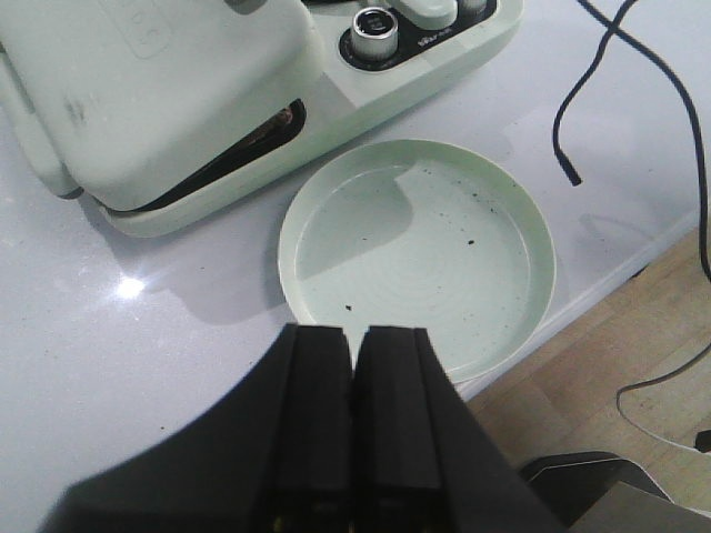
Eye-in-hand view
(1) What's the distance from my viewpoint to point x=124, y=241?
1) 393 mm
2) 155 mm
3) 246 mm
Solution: 1) 393 mm
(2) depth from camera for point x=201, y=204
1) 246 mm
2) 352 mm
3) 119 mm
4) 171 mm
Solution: 2) 352 mm
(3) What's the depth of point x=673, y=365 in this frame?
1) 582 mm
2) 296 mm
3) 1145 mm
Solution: 3) 1145 mm
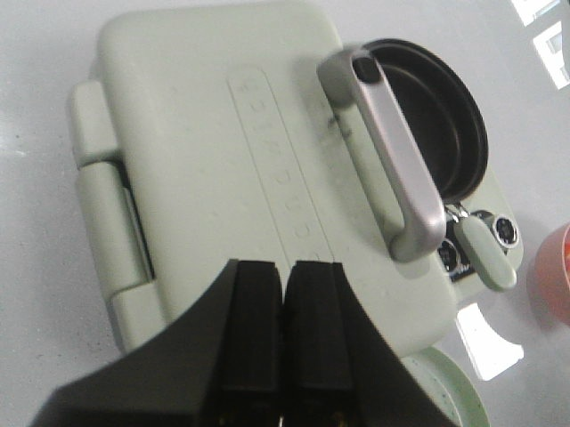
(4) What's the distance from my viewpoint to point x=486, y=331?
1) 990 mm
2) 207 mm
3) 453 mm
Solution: 3) 453 mm
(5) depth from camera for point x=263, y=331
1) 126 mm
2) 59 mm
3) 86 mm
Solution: 3) 86 mm
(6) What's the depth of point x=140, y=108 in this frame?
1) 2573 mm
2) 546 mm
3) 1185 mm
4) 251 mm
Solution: 4) 251 mm
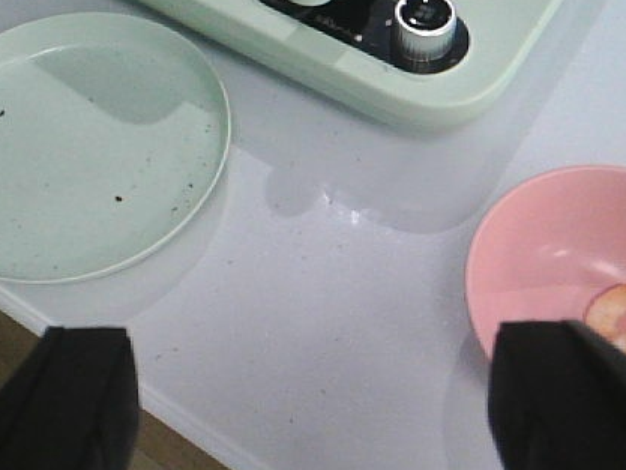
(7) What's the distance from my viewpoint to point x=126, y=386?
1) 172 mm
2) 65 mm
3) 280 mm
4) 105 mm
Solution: 4) 105 mm
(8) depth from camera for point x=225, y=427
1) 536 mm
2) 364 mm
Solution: 2) 364 mm
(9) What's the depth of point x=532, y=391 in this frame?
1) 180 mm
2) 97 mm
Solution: 2) 97 mm
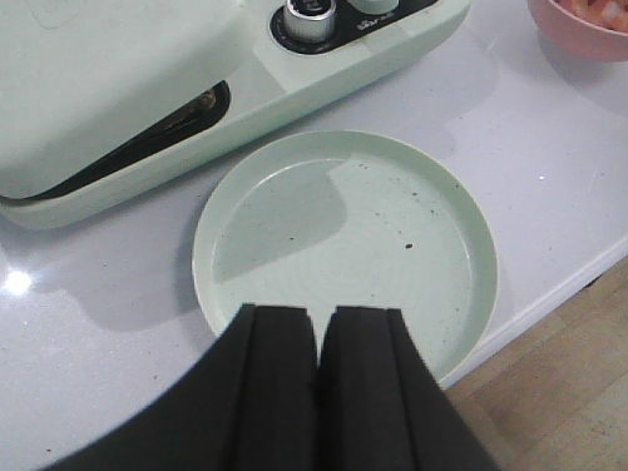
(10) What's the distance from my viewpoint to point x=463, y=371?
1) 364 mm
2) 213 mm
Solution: 1) 364 mm
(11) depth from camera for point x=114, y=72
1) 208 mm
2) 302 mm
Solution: 2) 302 mm
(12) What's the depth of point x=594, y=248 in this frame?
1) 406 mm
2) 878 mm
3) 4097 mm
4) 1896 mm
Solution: 1) 406 mm
